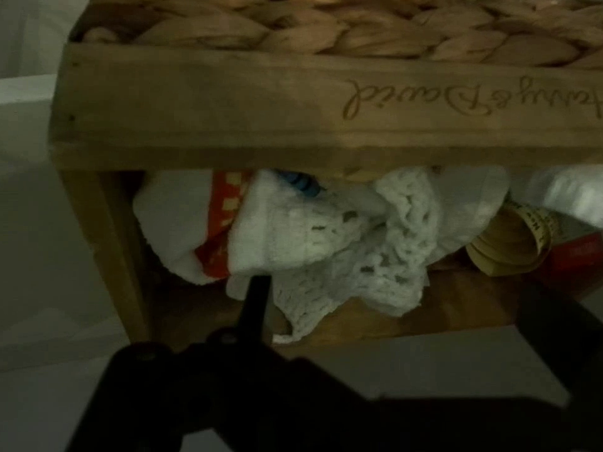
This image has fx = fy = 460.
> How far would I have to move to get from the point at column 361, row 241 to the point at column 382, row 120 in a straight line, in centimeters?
8.5 centimeters
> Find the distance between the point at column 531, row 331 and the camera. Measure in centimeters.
15.0 centimeters
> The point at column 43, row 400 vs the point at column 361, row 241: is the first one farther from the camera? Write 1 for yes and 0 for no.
1
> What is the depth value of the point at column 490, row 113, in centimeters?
16.7 centimeters
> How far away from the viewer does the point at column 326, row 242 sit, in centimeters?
22.1 centimeters
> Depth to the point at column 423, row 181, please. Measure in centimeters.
19.1 centimeters
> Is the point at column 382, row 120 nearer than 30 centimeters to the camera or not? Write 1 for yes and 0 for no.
1
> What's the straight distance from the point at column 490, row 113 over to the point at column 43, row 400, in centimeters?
59.5 centimeters
